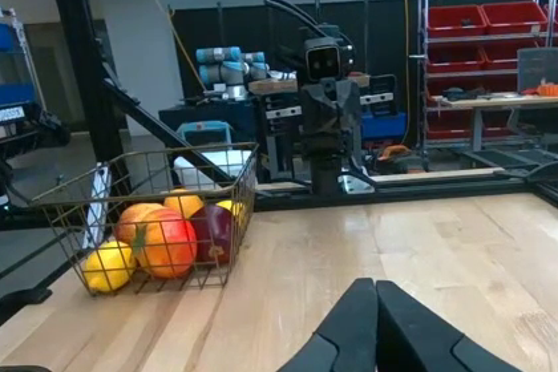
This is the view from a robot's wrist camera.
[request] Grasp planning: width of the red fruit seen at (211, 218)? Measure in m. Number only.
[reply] 0.041
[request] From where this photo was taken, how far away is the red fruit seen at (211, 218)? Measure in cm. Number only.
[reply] 53.9
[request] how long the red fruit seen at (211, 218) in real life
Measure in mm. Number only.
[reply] 76
